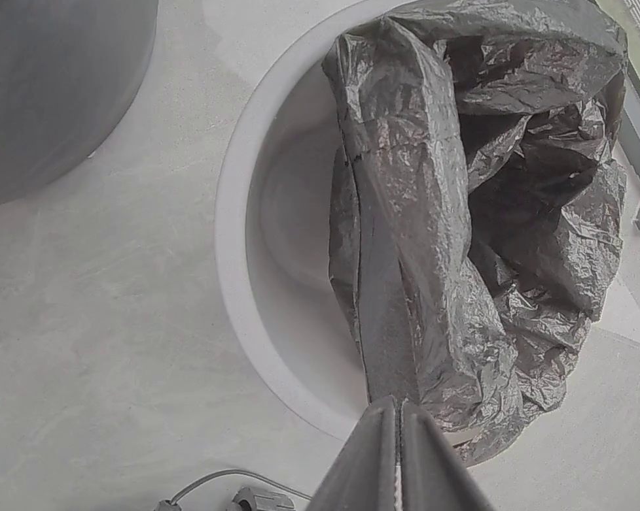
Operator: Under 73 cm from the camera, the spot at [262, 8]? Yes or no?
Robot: Yes.
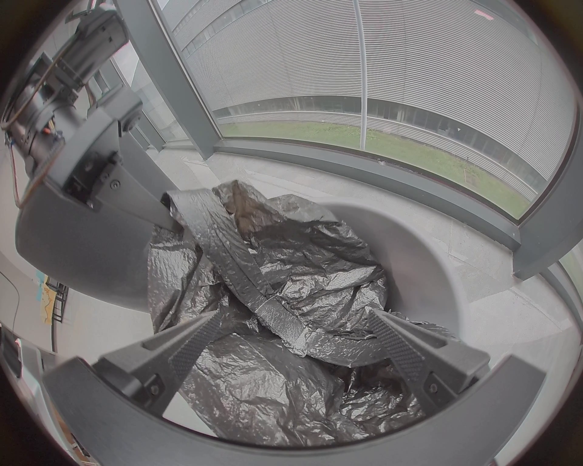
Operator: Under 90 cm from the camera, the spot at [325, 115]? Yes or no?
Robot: Yes.
